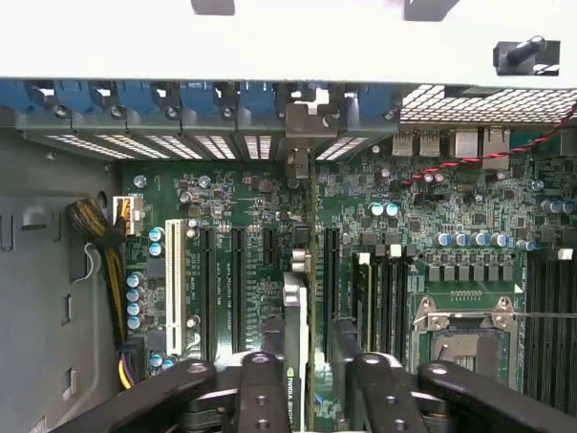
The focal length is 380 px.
Along the camera's viewing axis, the CPU socket located at (463, 332) is 260 mm out.
The depth at the gpu located at (298, 317) is 181 mm.
The straight-line distance between the CPU socket located at (463, 332) and point (209, 54) is 248 mm.
Looking through the camera, point (209, 54) is about 98 mm away.
Comparing how far point (341, 273) and point (218, 98) are from the camera, the nearer is point (218, 98).
Looking through the camera, point (573, 181) is about 264 mm away.
